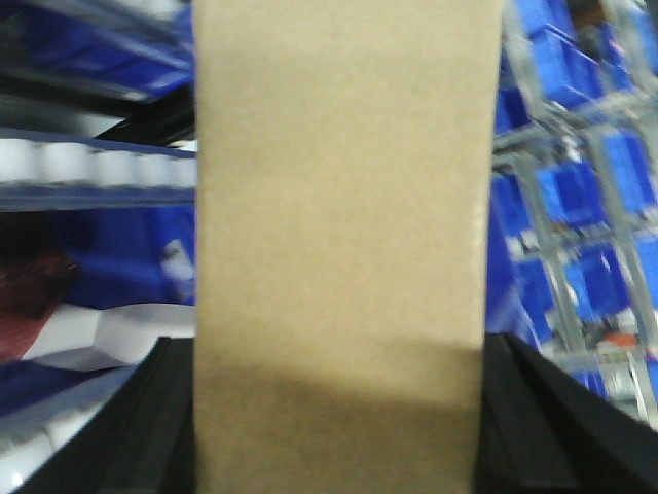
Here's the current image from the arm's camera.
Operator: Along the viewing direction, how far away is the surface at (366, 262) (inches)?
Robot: Estimated at 3.8 inches.
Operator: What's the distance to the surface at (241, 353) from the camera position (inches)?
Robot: About 3.8 inches.
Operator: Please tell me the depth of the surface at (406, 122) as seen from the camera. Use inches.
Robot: It's roughly 3.7 inches from the lens.
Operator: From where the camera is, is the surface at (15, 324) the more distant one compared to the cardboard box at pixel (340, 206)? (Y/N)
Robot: Y
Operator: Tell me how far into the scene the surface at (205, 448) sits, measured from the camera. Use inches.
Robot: Approximately 3.7 inches.
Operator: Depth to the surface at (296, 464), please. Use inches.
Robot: Roughly 3.7 inches.
